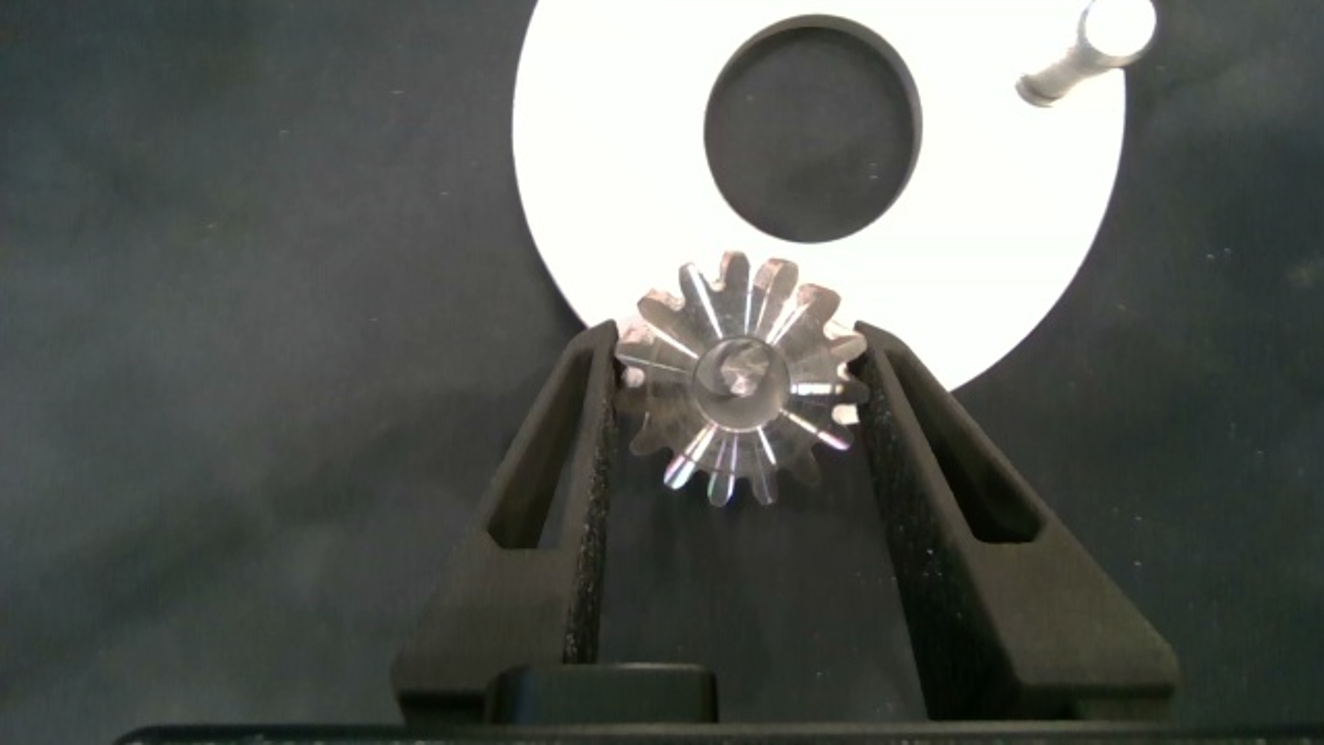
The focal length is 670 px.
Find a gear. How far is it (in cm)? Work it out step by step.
Location: (733, 352)
Edges: (632, 388), (844, 371)
Apparent span = √((844 − 632)² + (388 − 371)²) = 213 px
Actual span ≈ 3.6 cm
Distance = focal length × actual span / apparent span = 670 × 3.6 / 213 = 11.3 cm
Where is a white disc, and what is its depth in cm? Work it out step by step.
Location: (954, 272)
Edges: (522, 194), (1109, 194)
Apparent span = 1109 − 522 = 587 px
Actual span ≈ 13.4 cm
Distance = focal length × actual span / apparent span = 670 × 13.4 / 587 = 15.3 cm
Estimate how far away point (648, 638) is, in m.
0.179
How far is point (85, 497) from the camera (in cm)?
18.6
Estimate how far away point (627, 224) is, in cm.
15.7
